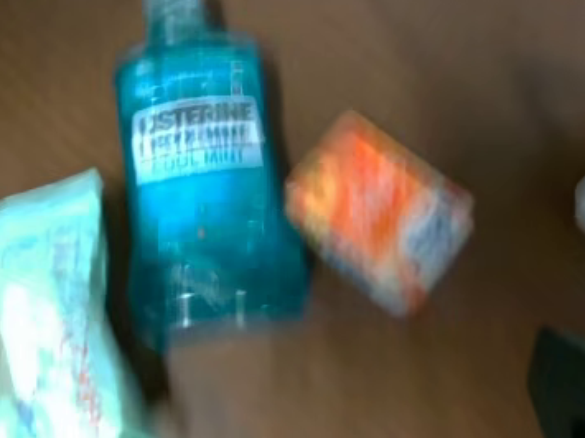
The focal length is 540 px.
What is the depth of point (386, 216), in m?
0.246
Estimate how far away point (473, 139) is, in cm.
28.9
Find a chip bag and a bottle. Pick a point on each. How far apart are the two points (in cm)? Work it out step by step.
Chip bag: at (18, 262), depth ≈ 23.0 cm
Bottle: at (219, 277), depth ≈ 22.7 cm
Gap across the image ≈ 8.7 cm
Depth gap = 23.0 - 22.7 = 0.3 cm
Distance = √(gap across the image² + depth gap²) = √(8.7² + 0.3²) = 8.7 cm
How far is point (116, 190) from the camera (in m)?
0.269
